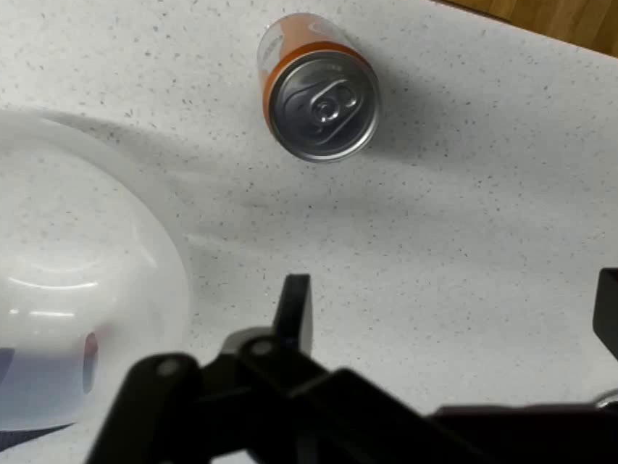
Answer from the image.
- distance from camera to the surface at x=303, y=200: 38.1 cm
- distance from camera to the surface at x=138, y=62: 32.7 cm
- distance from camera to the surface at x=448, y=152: 37.1 cm
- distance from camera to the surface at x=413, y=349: 46.5 cm
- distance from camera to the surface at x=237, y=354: 11.5 cm
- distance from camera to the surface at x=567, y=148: 37.6 cm
